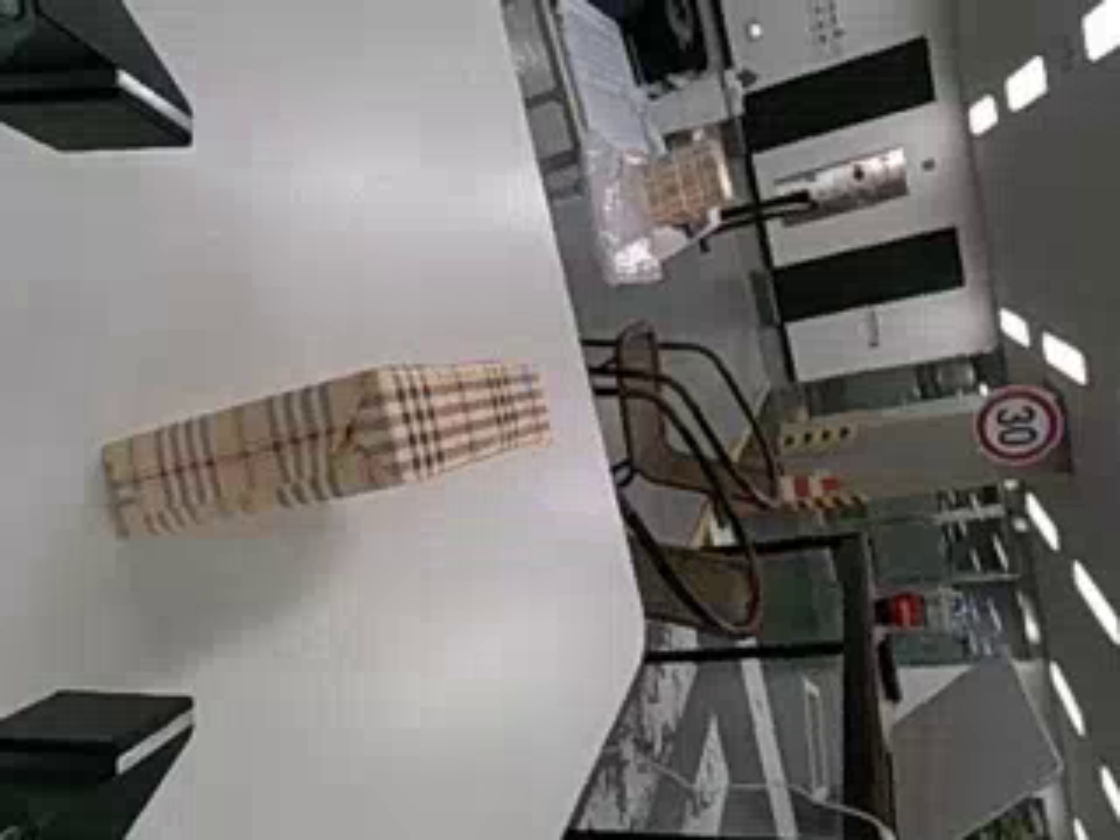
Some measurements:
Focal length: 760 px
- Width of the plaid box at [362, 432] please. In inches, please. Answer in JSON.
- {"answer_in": 1}
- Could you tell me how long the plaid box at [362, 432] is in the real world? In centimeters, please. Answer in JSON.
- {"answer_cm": 14}
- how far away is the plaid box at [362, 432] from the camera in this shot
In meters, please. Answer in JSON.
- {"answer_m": 0.19}
